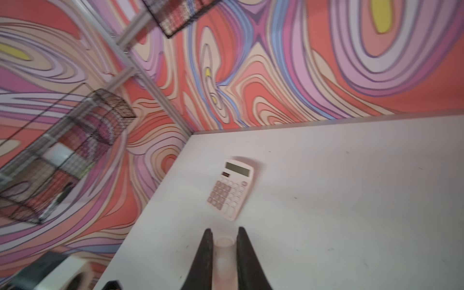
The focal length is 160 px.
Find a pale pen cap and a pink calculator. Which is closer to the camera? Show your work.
Pale pen cap: at (224, 253), depth ~ 8.7 cm
Pink calculator: at (231, 190), depth ~ 45.3 cm
Comparison: 8.7 < 45.3
Answer: pale pen cap
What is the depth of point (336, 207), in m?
0.32
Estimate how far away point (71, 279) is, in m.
0.15
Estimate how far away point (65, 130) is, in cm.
51.1
